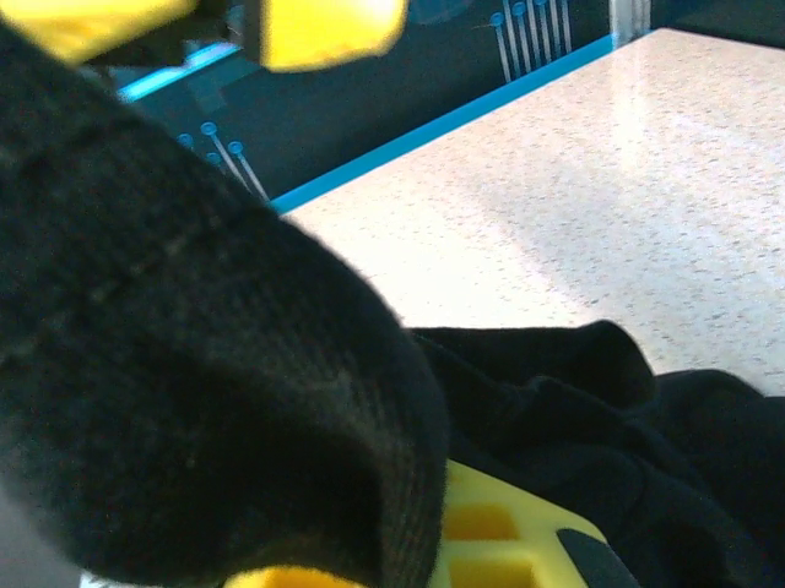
Before approaching the black cloth at column 216, row 325, the arm must first move 1 inch to the left and 2 inches up.
